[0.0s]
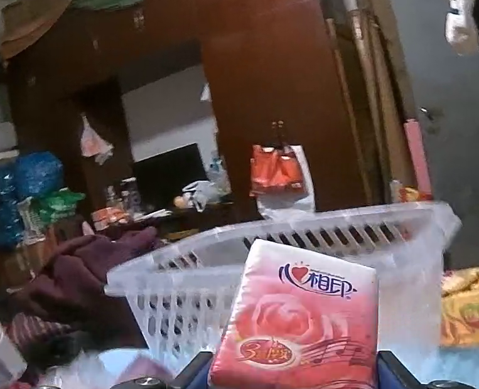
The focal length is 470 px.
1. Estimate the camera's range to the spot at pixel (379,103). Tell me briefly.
Its depth is about 2.7 m.
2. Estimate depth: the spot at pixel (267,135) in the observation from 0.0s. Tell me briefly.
That's 2.7 m.
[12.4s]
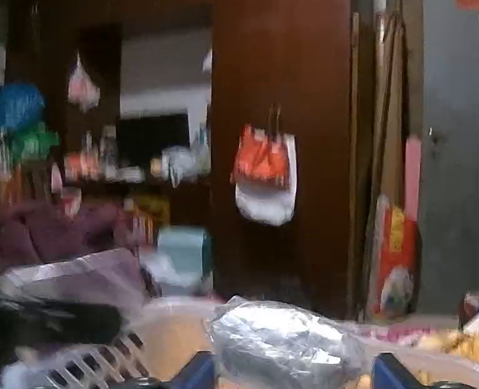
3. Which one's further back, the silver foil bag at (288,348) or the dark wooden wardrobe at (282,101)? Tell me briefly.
It's the dark wooden wardrobe.
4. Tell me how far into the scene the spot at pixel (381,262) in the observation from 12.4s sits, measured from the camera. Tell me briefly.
About 2.4 m from the camera.
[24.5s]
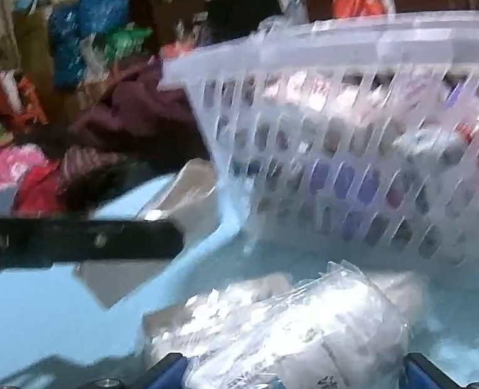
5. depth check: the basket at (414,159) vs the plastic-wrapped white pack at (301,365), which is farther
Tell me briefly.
The basket sits farther back.
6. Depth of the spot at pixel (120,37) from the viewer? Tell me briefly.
3.0 m, roughly.
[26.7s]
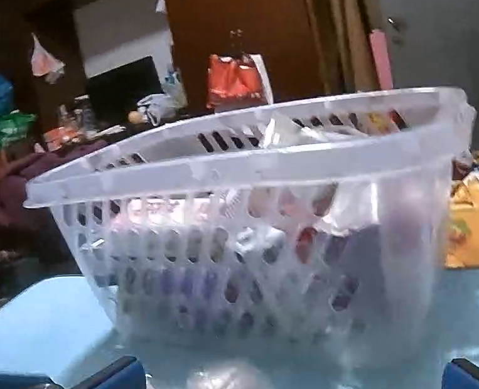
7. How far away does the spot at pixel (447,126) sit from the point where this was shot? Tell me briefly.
Depth: 0.2 m.
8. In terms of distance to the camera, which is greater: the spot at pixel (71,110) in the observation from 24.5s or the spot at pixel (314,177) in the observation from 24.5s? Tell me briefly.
It's the spot at pixel (71,110) in the observation from 24.5s.
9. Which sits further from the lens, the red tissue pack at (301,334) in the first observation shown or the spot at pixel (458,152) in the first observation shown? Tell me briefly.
Looks like the spot at pixel (458,152) in the first observation shown.
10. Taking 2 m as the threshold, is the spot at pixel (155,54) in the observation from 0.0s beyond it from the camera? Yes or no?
Yes
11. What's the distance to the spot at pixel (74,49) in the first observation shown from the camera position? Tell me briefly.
Somewhere near 3.3 m.
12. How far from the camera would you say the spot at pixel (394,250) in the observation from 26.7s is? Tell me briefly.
Maybe 0.2 m.
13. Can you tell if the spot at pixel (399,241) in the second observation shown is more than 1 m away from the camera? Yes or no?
Yes
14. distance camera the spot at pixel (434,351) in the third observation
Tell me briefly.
I'd estimate 0.2 m.
